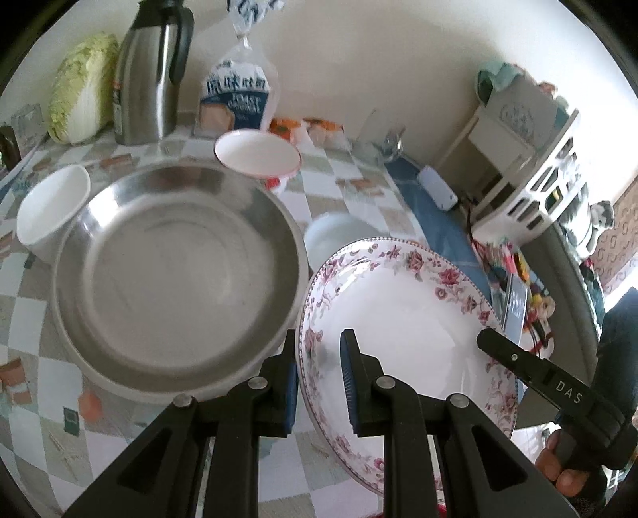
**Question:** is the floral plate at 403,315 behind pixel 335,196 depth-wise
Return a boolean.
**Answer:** False

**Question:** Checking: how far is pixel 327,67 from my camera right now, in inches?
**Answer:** Approximately 15.2in.

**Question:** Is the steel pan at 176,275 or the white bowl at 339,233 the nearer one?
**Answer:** Pretty sure it's the steel pan.

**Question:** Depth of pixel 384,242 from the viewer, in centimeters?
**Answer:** Pixel 384,242 sits about 16.7cm away.

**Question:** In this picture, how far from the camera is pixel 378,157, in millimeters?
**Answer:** 479mm or so.

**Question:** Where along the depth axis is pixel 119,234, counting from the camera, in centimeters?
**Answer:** Estimated at 18.4cm.

